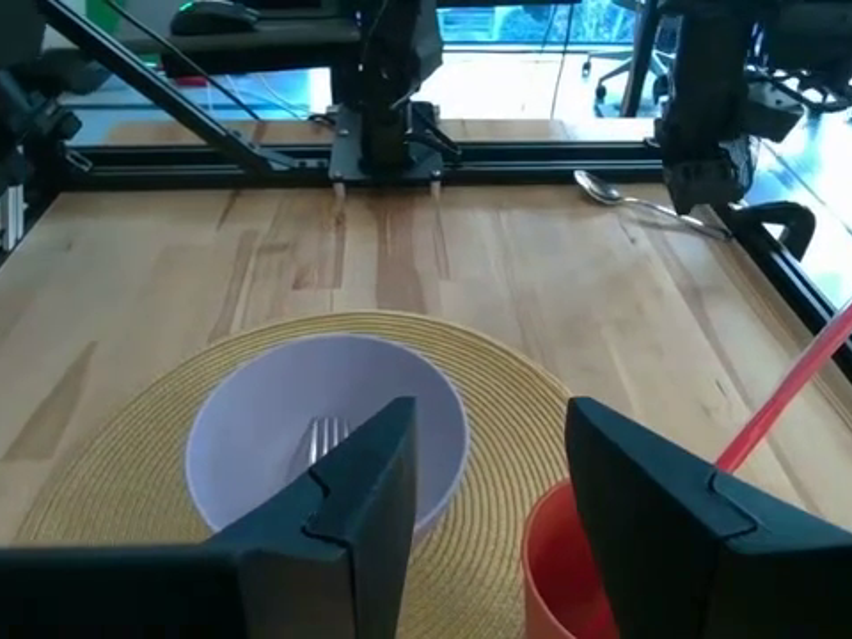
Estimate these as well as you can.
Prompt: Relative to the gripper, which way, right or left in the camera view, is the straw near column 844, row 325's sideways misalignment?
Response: right

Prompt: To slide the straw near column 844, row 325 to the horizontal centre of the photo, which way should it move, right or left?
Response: left

